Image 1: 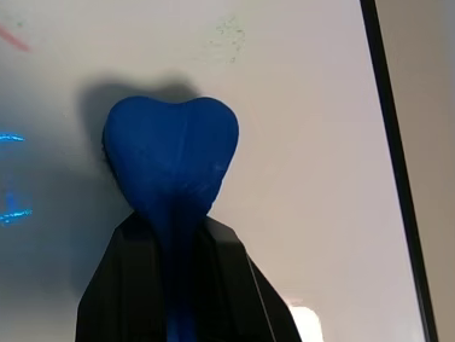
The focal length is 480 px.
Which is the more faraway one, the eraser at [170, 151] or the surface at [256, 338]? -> eraser at [170, 151]
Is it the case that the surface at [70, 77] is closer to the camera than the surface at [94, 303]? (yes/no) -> no
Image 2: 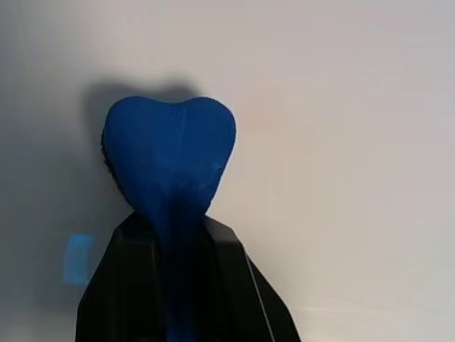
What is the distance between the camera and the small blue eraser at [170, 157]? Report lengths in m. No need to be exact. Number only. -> 0.13
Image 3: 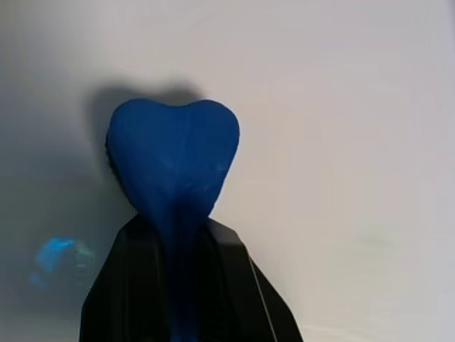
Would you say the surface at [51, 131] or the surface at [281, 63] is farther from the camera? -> surface at [281, 63]
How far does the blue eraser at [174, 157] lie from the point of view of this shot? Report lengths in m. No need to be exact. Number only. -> 0.13
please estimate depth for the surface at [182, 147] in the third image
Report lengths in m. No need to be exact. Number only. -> 0.13
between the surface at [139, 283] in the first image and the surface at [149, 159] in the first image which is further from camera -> surface at [149, 159] in the first image
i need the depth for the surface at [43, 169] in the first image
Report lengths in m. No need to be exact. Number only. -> 0.14
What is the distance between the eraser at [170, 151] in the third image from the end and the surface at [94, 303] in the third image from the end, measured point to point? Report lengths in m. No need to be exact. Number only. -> 0.05
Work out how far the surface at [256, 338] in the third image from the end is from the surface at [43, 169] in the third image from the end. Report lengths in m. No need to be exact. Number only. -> 0.08
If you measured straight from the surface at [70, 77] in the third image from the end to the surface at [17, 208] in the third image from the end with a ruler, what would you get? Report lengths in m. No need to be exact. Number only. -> 0.04
